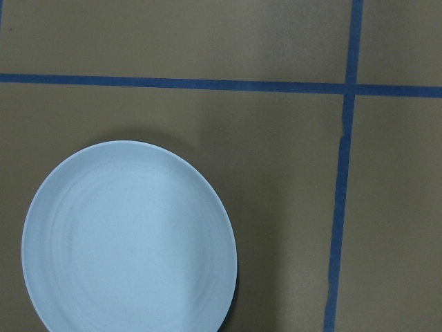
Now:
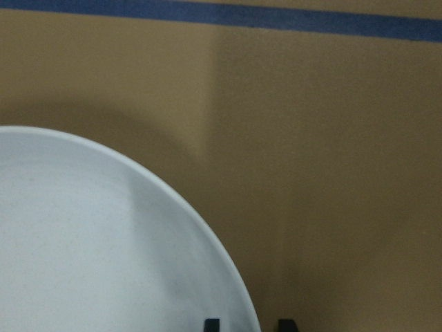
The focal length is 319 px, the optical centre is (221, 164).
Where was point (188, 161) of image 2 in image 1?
[199, 156]
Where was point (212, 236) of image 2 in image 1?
[209, 187]
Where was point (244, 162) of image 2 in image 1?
[226, 155]
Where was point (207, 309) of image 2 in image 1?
[209, 227]
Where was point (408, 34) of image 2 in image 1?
[300, 90]
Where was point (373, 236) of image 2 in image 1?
[291, 189]
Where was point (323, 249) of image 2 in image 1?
[267, 197]
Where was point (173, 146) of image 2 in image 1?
[191, 148]
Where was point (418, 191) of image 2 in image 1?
[311, 165]
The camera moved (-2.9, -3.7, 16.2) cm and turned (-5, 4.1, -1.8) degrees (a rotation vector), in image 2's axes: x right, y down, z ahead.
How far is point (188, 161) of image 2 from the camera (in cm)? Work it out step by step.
In image 1: (199, 156)
Lens distortion: small
Corrected for the turn = (199, 156) rotated by (5, -4.1, 1.8) degrees = (176, 127)
Parallax in y = 127 − 161 = -34 px
Pixels from centre = 127 − 164 = -37 px
Depth = (focal length × move down − pixels from centre × move ahead) ÷ parallax = (319 × (-3.7) − (-37) × 16.2) ÷ (-34) = (-1180.3 − (-599.4)) ÷ (-34) = -580.9 ÷ (-34) = 17.1 cm
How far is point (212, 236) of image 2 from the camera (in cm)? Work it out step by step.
In image 1: (209, 187)
Lens distortion: small
Corrected for the turn = (209, 187) rotated by (5, -4.1, 1.8) degrees = (186, 158)
Parallax in y = 158 − 236 = -78 px
Pixels from centre = 158 − 164 = -6 px
Depth = (focal length × move down − pixels from centre × move ahead) ÷ parallax = (319 × (-3.7) − (-6) × 16.2) ÷ (-78) = (-1180.3 − (-97.2)) ÷ (-78) = -1083.1 ÷ (-78) = 13.9 cm
